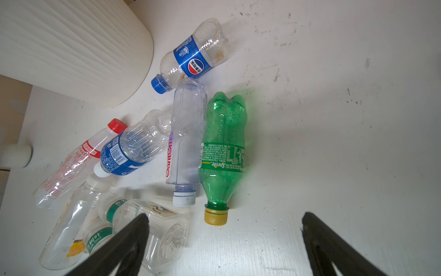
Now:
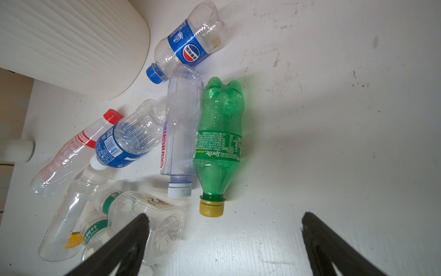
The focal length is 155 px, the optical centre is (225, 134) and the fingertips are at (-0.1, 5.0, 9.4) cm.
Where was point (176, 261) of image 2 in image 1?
[179, 268]
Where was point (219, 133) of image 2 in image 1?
[224, 146]
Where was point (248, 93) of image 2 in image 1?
[250, 106]
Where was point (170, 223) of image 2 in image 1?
[175, 231]
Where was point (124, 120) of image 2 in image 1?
[130, 130]
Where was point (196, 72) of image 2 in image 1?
[200, 84]
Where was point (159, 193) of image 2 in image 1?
[163, 201]
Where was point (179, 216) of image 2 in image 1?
[183, 224]
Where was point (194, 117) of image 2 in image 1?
[199, 128]
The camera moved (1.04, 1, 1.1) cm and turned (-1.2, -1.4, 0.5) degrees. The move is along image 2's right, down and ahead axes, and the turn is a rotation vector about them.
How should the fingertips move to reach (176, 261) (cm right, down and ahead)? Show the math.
Same point in image 1: (179, 268)
Lens distortion: small
Corrected for the turn = (179, 268) rotated by (1.2, 1.4, -0.5) degrees = (185, 262)
Parallax in x = 185 − 176 = 9 px, too small to triangulate
Depth by eye ≈ 22.7 cm
Right of the camera ≈ -7.4 cm
Down from the camera ≈ 17.6 cm
Offset = (right, down, depth) − fingertips = (-7.4, 17.6, 22.7) − (-0.1, 5.0, 9.4) = (-7.3, 12.6, 13.3) cm
If I closed now, would that point be between the fingertips? no
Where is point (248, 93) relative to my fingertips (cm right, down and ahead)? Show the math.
Same point in image 1: (250, 106)
Lens distortion: small
Corrected for the turn = (250, 106) rotated by (1.2, 1.4, -0.5) degrees = (254, 102)
Parallax in y = 102 − 93 = 9 px, too small to triangulate
Depth by eye ≈ 23.6 cm
Right of the camera ≈ 3.4 cm
Down from the camera ≈ -5.8 cm
Offset = (right, down, depth) − fingertips = (3.4, -5.8, 23.6) − (-0.1, 5.0, 9.4) = (3.5, -10.8, 14.2) cm
If I closed now, would that point be between the fingertips? no
